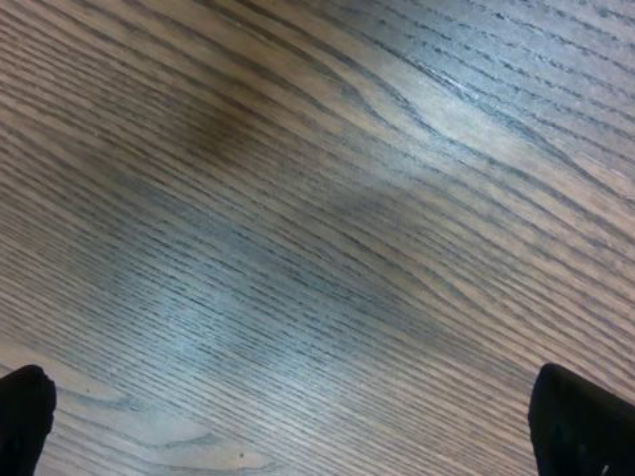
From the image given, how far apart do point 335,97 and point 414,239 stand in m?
0.06

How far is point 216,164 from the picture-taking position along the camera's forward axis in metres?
0.14

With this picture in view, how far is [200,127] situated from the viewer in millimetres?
140

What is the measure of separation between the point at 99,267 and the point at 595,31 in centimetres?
18.0

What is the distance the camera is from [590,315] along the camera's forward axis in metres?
0.16

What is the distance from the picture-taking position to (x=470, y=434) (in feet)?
0.59

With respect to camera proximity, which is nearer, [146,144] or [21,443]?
[21,443]

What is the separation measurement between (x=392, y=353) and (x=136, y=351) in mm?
102

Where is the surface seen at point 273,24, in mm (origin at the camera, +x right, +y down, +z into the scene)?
(-14, -65, 130)

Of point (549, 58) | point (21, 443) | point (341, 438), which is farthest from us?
point (341, 438)

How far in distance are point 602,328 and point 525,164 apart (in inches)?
2.74

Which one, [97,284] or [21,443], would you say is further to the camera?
[97,284]

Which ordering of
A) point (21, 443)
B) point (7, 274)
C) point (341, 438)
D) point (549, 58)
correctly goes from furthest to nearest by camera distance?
point (341, 438), point (7, 274), point (549, 58), point (21, 443)

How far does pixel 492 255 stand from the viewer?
154 millimetres

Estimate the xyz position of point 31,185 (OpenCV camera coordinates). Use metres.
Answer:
(-0.104, -0.019, 0.146)

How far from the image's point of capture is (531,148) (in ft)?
0.47

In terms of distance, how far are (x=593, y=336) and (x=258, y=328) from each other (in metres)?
0.12

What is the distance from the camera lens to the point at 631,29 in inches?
5.16

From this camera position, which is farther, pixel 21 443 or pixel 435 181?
pixel 435 181

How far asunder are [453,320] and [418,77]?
0.284ft

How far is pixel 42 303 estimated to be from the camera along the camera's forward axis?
0.530 ft

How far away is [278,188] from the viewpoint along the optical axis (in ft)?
0.48

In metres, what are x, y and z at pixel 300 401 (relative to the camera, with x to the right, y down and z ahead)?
(-0.007, 0.067, 0.176)
